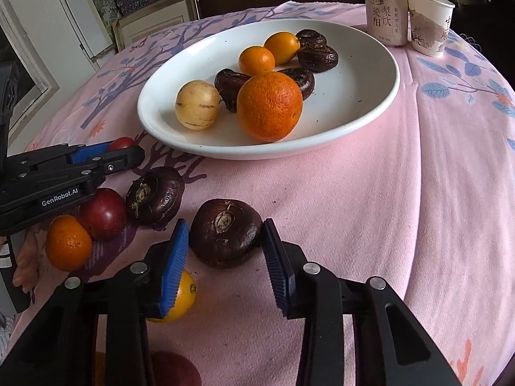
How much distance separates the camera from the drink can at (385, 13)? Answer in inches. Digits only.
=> 7.4
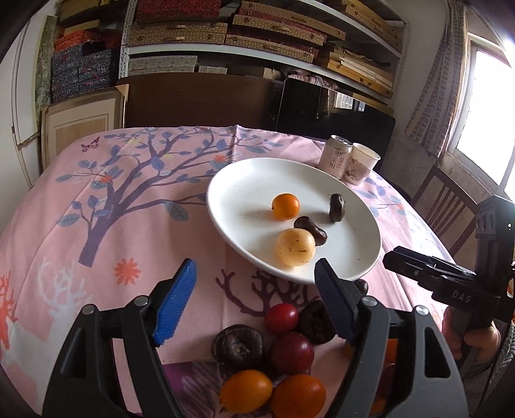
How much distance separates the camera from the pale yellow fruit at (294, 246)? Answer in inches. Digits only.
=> 7.7
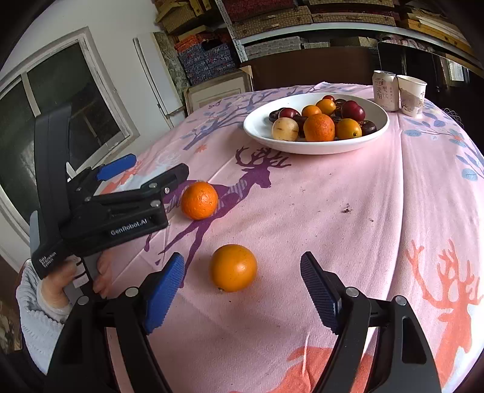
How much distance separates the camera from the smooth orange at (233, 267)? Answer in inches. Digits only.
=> 5.0
